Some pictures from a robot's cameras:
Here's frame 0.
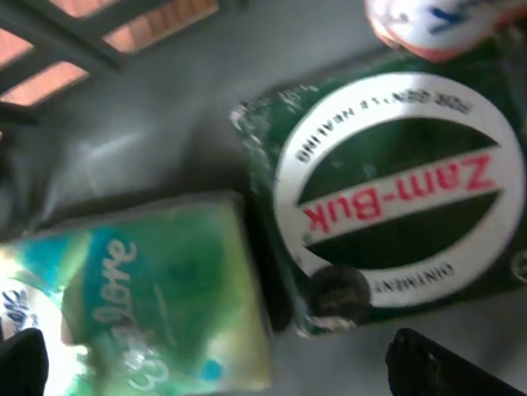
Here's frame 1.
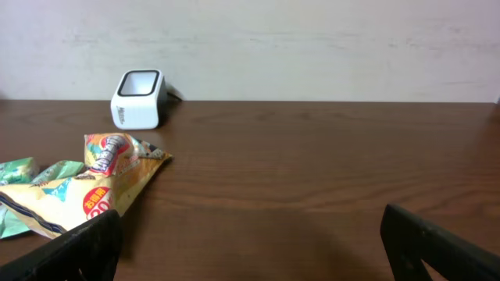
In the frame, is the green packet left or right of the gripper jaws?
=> Left
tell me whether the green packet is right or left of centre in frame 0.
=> Left
